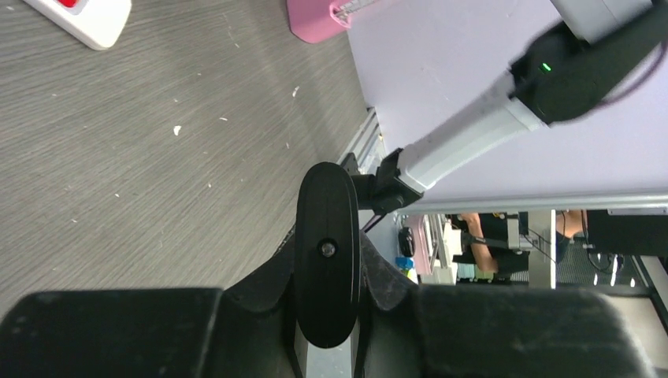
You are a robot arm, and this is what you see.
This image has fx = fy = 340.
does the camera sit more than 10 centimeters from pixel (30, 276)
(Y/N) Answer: Y
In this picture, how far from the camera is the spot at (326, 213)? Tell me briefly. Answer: Maybe 7.7 centimeters.
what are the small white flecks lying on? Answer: The small white flecks are on the grey-brown wood-grain surface.
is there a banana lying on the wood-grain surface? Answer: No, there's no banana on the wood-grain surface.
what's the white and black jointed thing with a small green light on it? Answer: It's a robot arm.
